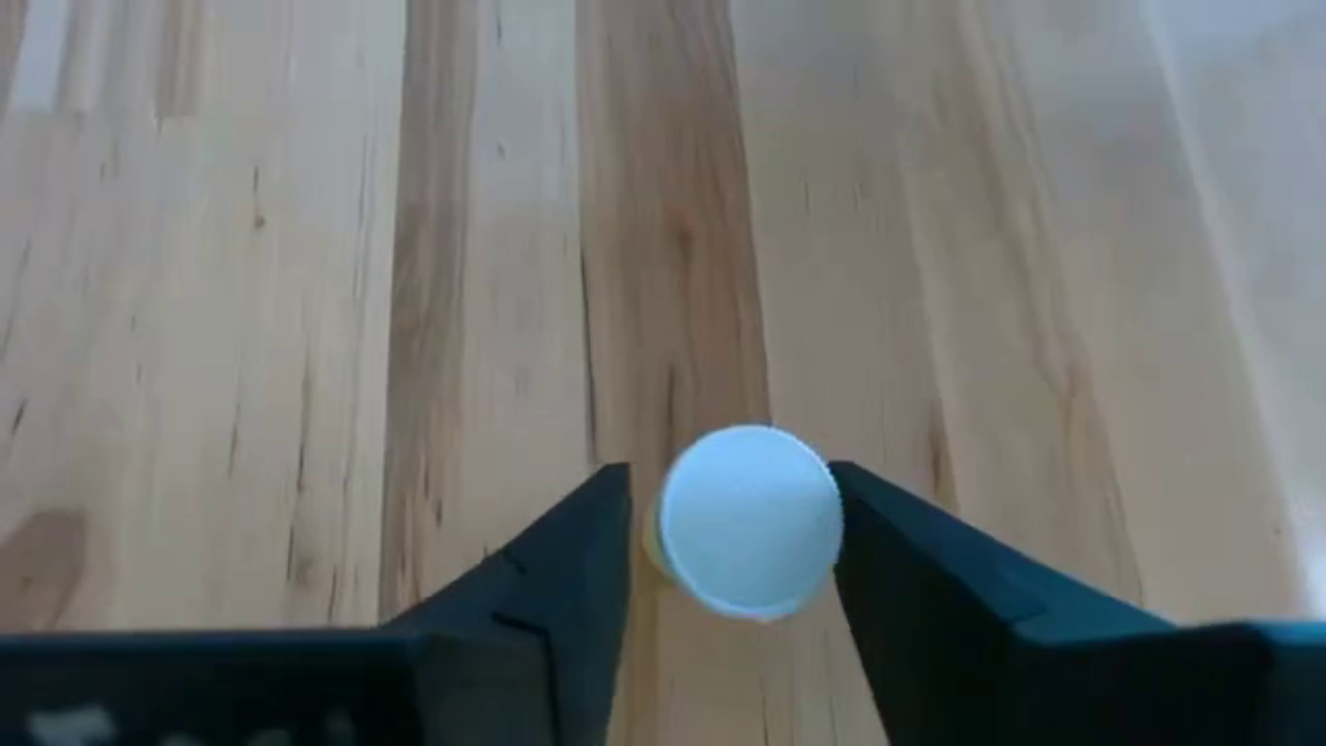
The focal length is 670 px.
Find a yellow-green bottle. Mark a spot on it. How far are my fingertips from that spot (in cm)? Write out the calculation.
Where the fingertips would meet: at (742, 489), depth ≈ 10.9 cm
Yellow-green bottle: at (746, 521), depth ≈ 9.2 cm
Ahead = object depth - fingertip depth = 9.2 - 10.9 = -1.7 cm
Right of the fingertips ≈ -0.1 cm
Down from the fingertips ≈ 0.2 cm
Straight-line distance = sqrt(ahead^2 + right^2 + down^2) = sqrt((-1.7)^2 + (-0.1)^2 + 0.2^2) = 1.7 cm
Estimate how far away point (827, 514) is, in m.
0.09
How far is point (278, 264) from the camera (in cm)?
15.2
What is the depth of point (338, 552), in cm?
13.9
